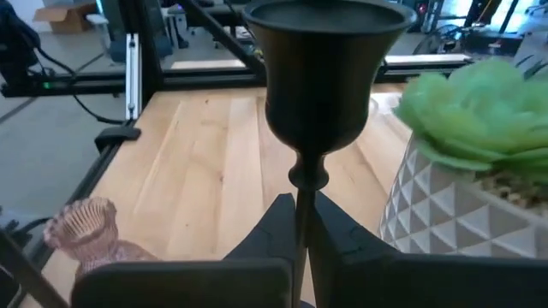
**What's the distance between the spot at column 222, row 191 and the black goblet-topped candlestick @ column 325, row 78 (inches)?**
Somewhere around 10.4 inches.

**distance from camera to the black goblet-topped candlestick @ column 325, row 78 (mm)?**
I'd estimate 67 millimetres.

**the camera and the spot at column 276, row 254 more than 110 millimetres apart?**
nope

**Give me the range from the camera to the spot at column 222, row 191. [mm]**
Depth: 315 millimetres.

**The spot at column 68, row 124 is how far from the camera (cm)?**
Somewhere near 201.8 centimetres.

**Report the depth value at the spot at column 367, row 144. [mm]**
It's about 389 millimetres away.

